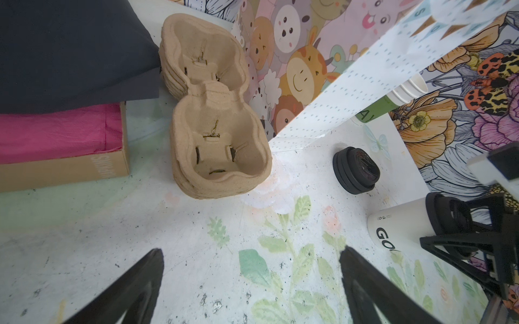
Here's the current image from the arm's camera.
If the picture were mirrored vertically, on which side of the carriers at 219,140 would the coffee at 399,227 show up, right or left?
Right.
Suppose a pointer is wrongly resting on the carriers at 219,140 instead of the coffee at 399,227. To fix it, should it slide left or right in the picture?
Right.
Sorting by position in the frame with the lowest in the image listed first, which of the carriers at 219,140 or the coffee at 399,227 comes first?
The coffee.
